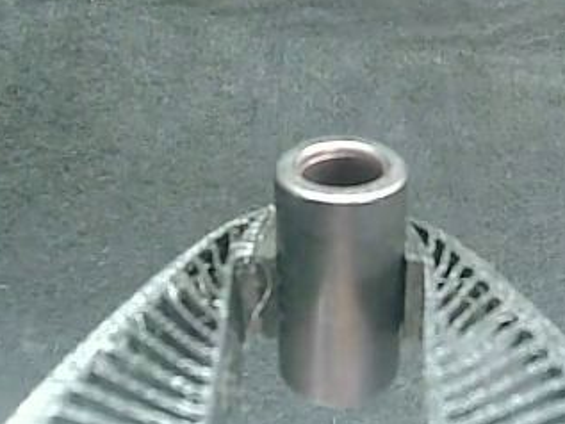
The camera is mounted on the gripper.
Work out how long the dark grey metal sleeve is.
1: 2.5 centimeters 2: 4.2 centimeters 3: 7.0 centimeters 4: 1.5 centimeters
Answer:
2
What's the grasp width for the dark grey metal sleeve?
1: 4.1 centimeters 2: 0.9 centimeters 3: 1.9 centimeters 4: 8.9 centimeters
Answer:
3
